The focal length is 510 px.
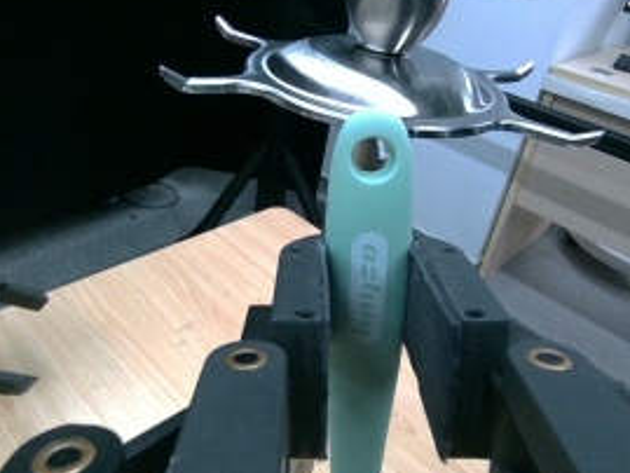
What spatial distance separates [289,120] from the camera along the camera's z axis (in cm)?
171.6

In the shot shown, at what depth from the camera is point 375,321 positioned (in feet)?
0.349

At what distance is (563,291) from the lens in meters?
1.728

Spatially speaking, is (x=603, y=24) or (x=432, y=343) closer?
(x=432, y=343)

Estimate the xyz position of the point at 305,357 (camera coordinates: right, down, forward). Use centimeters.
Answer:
(-0.1, 1.8, 7.6)

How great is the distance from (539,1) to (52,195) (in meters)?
1.514

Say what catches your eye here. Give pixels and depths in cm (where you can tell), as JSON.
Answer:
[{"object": "spatula", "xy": [366, 200], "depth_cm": 9.4}, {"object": "hook ring", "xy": [366, 71]}]

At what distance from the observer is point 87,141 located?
1617 mm

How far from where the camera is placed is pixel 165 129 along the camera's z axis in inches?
71.28

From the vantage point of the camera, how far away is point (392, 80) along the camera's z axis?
149 mm

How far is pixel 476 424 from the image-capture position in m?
0.079

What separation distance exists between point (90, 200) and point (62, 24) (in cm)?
57.2

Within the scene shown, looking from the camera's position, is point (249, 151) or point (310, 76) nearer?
point (310, 76)

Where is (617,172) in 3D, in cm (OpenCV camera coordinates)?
(79.5, -17.0, 132.5)

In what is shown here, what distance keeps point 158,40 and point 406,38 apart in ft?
5.397

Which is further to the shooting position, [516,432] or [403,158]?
[403,158]

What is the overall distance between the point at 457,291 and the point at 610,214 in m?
1.510

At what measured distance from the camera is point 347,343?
0.363 feet
